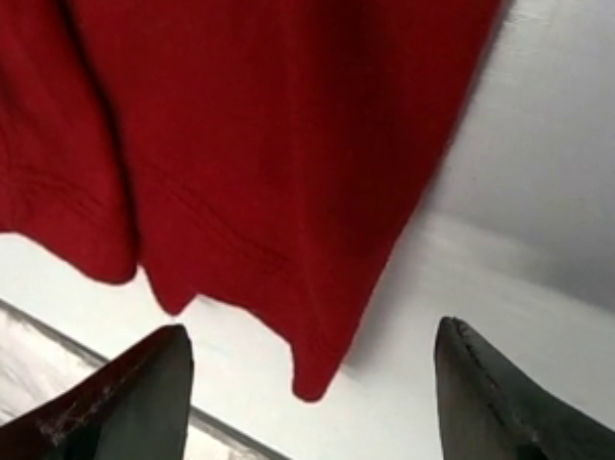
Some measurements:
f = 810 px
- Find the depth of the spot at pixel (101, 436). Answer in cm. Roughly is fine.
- 9 cm
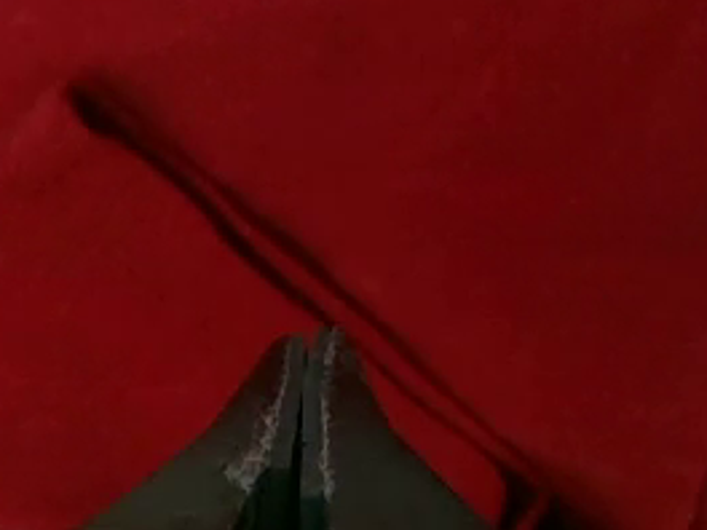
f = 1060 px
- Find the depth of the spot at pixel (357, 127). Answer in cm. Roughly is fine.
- 19 cm
